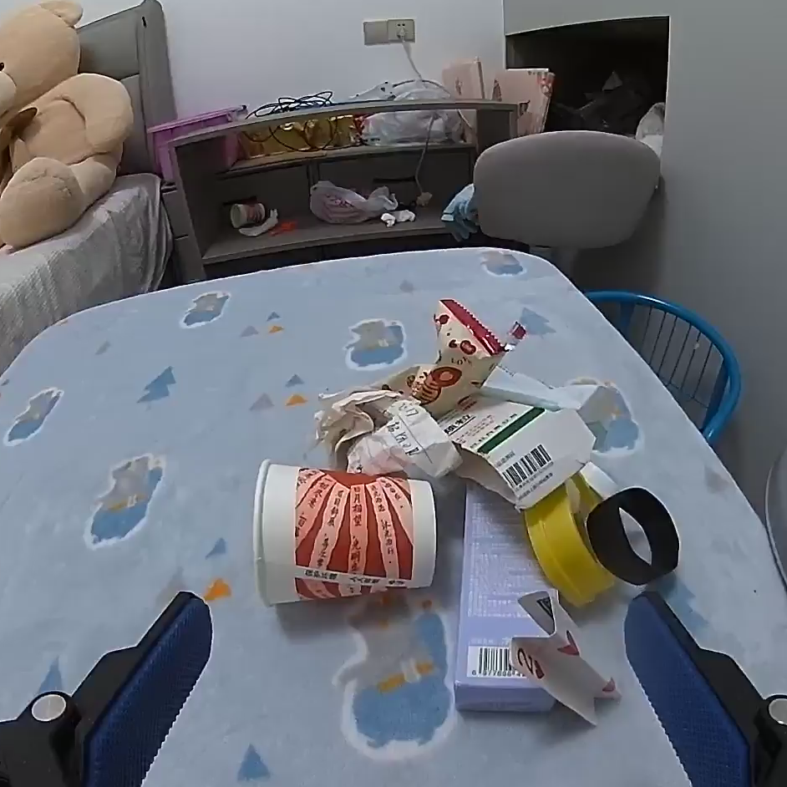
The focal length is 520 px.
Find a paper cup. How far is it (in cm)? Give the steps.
Location: (343, 533)
Edges: (254, 533), (435, 533)
Span in pixels = 435 − 254 = 181 px
Physical span ≈ 7.9 cm
Depth = focal length × physical span / span in pixels = 520 × 7.9 / 181 = 22.7 cm
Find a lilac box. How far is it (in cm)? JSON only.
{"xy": [495, 616], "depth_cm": 20.9}
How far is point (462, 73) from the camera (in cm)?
117.8
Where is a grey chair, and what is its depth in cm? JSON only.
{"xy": [566, 183], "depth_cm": 73.8}
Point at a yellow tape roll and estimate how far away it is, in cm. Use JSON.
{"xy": [561, 547], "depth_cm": 21.1}
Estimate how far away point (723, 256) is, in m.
0.682
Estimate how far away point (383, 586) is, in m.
0.232
